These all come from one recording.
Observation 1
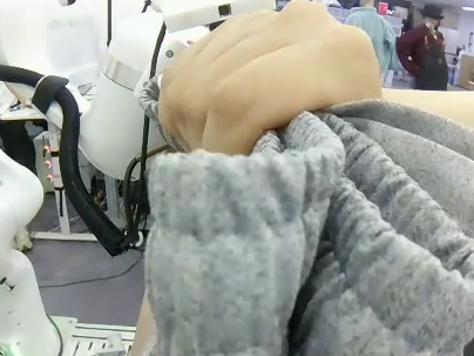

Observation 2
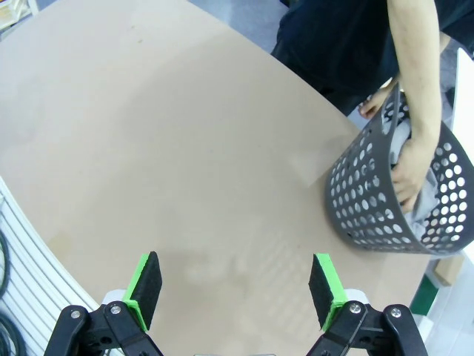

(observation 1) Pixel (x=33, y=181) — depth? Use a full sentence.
From where the picture was taken, pixel (x=33, y=181) is about 0.72 m away.
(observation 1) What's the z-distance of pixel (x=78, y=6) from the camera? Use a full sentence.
The distance between the lens and pixel (x=78, y=6) is 2.26 m.
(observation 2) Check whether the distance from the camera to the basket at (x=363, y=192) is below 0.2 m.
No.
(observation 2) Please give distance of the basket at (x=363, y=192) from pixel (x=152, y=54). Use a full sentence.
The distance of the basket at (x=363, y=192) from pixel (x=152, y=54) is about 0.48 m.
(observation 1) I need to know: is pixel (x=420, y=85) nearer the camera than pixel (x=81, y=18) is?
No.
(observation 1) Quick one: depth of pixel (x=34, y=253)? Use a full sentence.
The camera sees pixel (x=34, y=253) at a depth of 2.30 m.
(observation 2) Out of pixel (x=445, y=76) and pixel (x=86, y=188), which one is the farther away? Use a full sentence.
Of pixel (x=445, y=76) and pixel (x=86, y=188), the one farther from the camera is pixel (x=445, y=76).
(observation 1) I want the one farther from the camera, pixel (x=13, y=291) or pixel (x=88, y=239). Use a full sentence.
Comparing pixel (x=88, y=239) and pixel (x=13, y=291), the more distant object is pixel (x=88, y=239).
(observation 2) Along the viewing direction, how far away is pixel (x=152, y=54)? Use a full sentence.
The camera sees pixel (x=152, y=54) at a depth of 0.50 m.
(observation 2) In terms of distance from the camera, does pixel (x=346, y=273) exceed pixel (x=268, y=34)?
No.
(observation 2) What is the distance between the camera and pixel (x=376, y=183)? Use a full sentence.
Seen from the camera, pixel (x=376, y=183) lies at a depth of 0.31 m.
